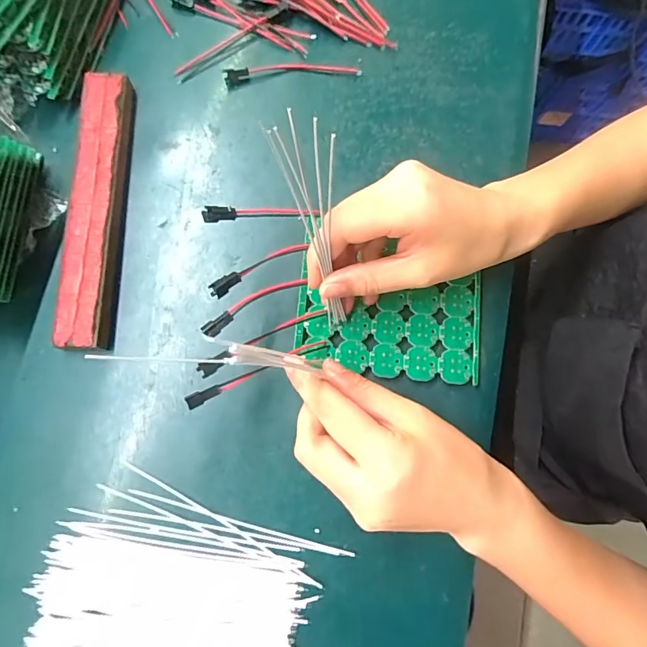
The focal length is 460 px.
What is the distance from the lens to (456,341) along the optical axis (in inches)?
11.80

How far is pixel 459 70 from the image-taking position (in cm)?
35.1

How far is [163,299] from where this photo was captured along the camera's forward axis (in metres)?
0.310

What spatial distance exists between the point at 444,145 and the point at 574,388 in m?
0.202

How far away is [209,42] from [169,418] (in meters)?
0.284

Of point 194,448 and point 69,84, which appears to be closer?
point 194,448

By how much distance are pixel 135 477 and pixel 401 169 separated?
0.245 meters

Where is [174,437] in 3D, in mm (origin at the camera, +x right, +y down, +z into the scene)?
(-95, 73, 291)

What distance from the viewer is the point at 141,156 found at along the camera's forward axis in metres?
0.327

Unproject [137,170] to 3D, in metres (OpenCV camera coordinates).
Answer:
(-0.132, -0.109, 0.324)

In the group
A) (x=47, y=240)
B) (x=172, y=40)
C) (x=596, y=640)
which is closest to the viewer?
(x=596, y=640)

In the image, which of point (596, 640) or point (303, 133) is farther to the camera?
point (303, 133)

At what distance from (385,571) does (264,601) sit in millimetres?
76

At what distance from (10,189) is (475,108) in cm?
32.8

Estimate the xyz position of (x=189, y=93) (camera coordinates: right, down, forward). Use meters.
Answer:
(-0.100, -0.172, 0.342)

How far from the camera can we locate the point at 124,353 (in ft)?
0.983

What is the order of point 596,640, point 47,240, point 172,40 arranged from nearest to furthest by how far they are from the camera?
point 596,640, point 47,240, point 172,40

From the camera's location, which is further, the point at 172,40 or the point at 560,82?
the point at 560,82

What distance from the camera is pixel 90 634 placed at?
0.265 metres

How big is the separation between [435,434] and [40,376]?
251 millimetres

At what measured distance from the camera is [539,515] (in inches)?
9.84

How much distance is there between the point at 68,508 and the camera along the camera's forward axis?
11.10 inches

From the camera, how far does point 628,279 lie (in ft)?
0.926
